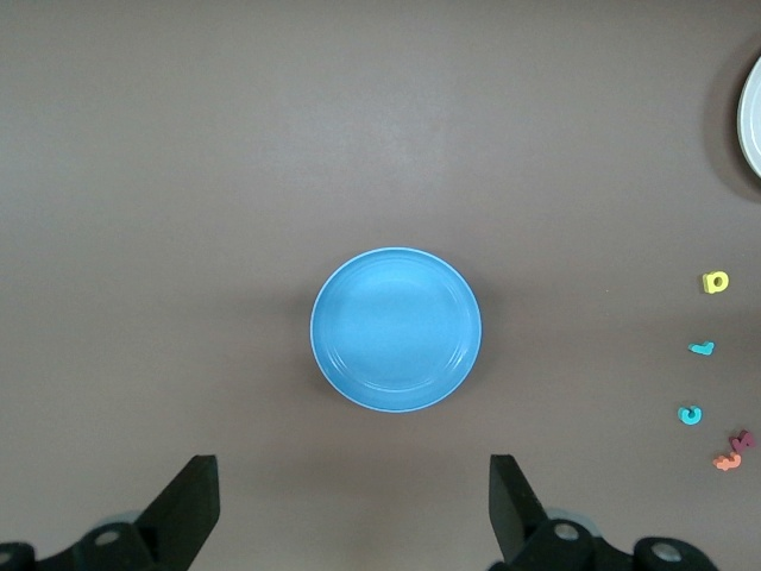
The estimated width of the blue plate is 197 millimetres.
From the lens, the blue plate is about 548 millimetres away.
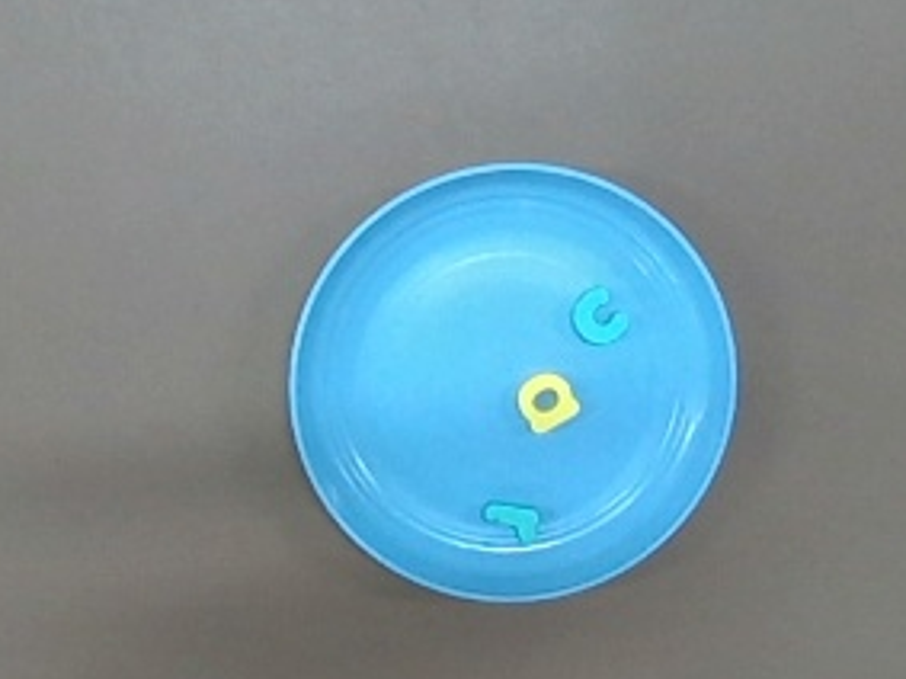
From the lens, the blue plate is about 566 millimetres away.
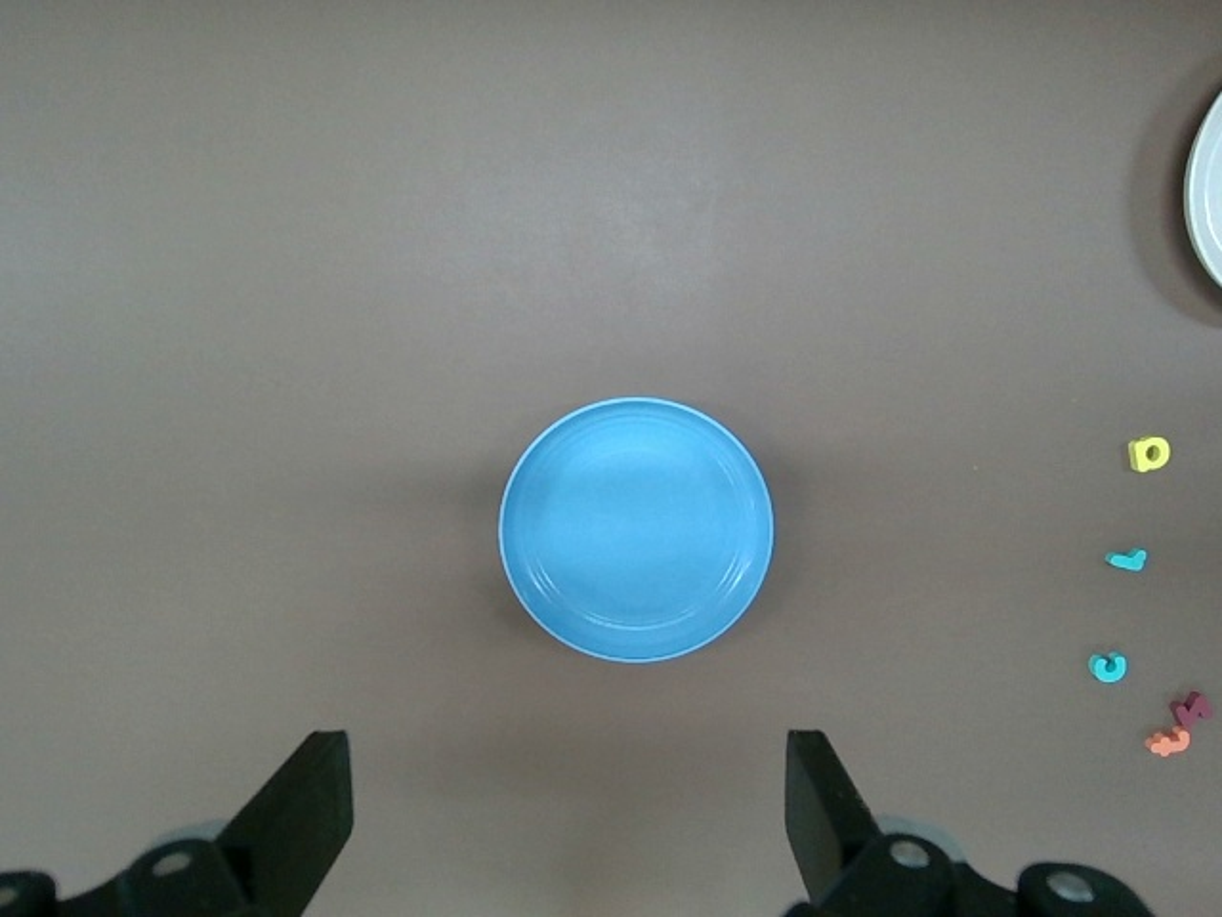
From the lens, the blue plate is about 549 millimetres away.
